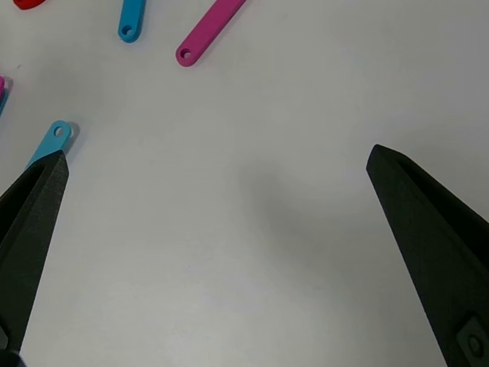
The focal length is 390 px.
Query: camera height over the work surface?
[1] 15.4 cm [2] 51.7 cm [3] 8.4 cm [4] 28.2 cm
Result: 4
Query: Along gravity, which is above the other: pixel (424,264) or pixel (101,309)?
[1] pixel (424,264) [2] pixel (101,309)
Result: 1
